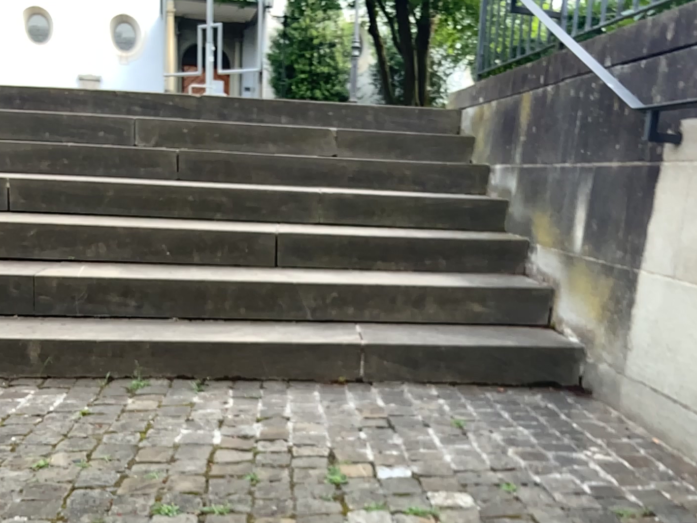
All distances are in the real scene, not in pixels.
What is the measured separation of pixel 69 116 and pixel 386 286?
229 cm

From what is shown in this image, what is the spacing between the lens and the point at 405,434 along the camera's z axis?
7.16ft

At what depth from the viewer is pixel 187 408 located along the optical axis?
2.33m

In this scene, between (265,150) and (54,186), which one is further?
(265,150)

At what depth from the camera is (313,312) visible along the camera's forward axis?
2.83 metres

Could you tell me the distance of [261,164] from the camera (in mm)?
3995

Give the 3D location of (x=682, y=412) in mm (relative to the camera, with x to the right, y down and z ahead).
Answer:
(867, 391, 2027)

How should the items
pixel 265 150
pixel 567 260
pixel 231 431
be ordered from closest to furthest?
pixel 231 431 < pixel 567 260 < pixel 265 150

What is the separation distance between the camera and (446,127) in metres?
4.53

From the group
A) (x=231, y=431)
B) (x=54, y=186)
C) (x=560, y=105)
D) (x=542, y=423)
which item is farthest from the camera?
(x=54, y=186)

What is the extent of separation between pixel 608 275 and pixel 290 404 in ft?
3.60

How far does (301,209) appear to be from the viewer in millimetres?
3555

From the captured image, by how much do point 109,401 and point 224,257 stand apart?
0.88 m

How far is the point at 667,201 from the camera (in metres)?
2.23

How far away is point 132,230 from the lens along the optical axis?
3228 mm

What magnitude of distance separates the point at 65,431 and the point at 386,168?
7.62 feet

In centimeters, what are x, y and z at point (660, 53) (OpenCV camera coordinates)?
(93, -62, 238)

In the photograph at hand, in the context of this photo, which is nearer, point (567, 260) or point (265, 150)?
point (567, 260)

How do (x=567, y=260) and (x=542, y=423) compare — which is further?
(x=567, y=260)

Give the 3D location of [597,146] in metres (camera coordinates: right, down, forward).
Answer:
(0.86, -0.40, 2.73)

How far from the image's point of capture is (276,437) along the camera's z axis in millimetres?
2100

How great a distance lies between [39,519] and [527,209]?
92.4 inches

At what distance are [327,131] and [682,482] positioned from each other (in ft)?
9.67
